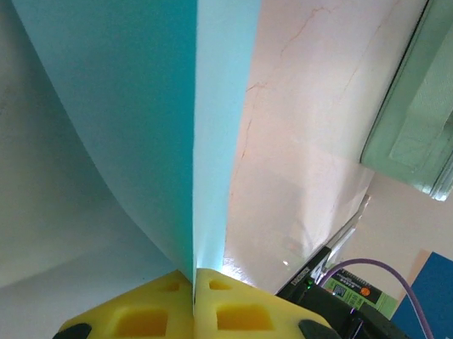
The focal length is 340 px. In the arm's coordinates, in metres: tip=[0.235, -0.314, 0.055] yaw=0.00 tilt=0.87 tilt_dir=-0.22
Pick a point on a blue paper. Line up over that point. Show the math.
Blue paper: at (146, 103)
Spot straight below the gripper: (109, 222)
Gap right in the image ≈ 0.006 m
Gap up in the image ≈ 0.048 m
Image right, in the arm's axes = (cos(yaw), sin(yaw)) = (cos(0.00), sin(0.00)) = (1.000, 0.000)
Image up, in the arm's axes = (-sin(yaw), cos(yaw)) = (0.000, 1.000)
Move = gap right × image right + gap up × image up = 0.006 × (1.000, 0.000) + 0.048 × (0.000, 1.000) = (0.006, 0.048) m
New position = tip + move = (0.235, -0.314) + (0.006, 0.048) = (0.241, -0.266) m
Length of the move = √(0.006² + 0.048²) = 0.048 m
Lined up before the move (within 0.02 m)? 0.048 ≥ 0.02, so no
